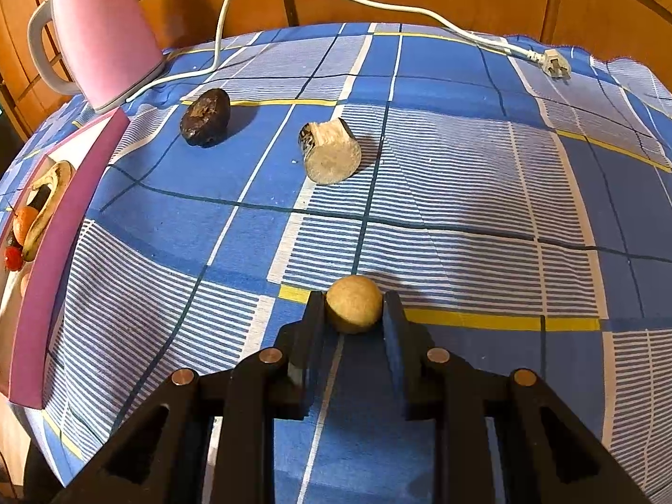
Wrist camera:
(1) Switching sharp focus from the loose plug located at (555, 64) to the cut stump located at (331, 157), should the focus distance move farther or nearer?
Solution: nearer
(2) In an upside-down mirrored copy of this picture, flipped only top to bottom, which half holds the part of the blue checked cloth located at (455, 176): left or right?
Solution: right
(3) If someone looked at this image through the back of the sheet, on which side of the cut stump located at (331, 157) would they see the loose plug located at (555, 64), right or left?
Solution: left
(4) If the photo were rotated 90 degrees clockwise, would the cut stump located at (331, 157) appear above or below the loose plug located at (555, 64)?
Solution: above
(5) Which would a lidar pulse from the camera bounce back from later: the loose plug located at (555, 64) or the cut stump located at (331, 157)?
Solution: the loose plug
